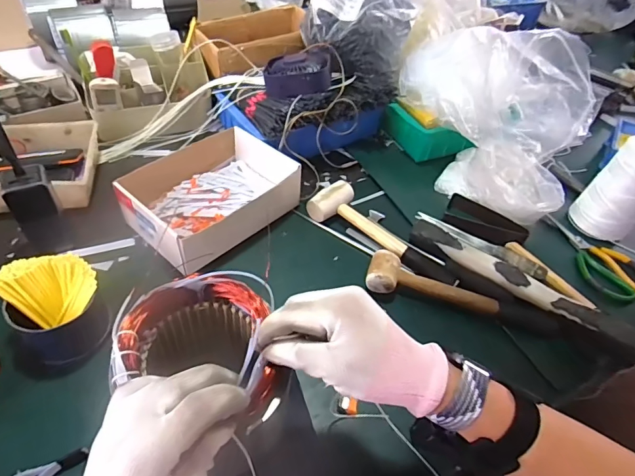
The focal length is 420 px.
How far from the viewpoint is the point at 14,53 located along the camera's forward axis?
106.0 cm

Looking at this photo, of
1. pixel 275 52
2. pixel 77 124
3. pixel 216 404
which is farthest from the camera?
pixel 275 52

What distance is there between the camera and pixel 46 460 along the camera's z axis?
43.8 cm

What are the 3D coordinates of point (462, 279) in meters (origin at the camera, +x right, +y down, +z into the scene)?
(0.219, 0.063, 0.646)

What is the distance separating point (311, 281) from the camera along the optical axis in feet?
2.078

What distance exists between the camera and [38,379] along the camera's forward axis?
48.7 centimetres

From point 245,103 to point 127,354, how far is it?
1.850 feet

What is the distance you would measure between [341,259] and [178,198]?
0.938ft

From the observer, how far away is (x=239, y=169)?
0.764 m

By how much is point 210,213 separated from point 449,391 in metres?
0.465

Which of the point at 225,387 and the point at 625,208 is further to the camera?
the point at 625,208

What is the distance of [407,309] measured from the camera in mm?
612

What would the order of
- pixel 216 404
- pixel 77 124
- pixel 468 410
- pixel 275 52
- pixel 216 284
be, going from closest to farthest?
pixel 216 404 < pixel 468 410 < pixel 216 284 < pixel 77 124 < pixel 275 52

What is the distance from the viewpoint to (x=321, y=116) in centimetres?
74.4

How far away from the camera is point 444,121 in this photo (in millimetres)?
803

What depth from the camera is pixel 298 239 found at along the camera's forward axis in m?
0.680

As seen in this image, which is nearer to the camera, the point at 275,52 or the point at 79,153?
the point at 79,153

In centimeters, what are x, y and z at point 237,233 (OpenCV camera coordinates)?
(-12.2, -0.6, 63.5)

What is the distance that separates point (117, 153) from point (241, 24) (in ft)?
1.350

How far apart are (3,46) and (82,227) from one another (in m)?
0.773

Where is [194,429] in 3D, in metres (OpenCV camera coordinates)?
(-0.080, 0.124, 0.268)

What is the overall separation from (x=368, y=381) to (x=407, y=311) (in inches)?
12.41

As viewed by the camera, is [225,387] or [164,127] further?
[164,127]
